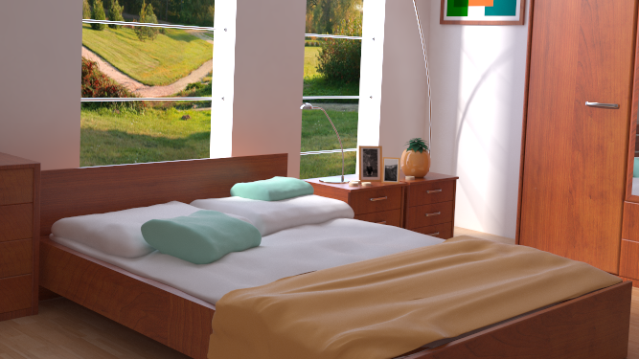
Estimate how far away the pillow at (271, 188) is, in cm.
419.5
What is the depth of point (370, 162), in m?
4.571
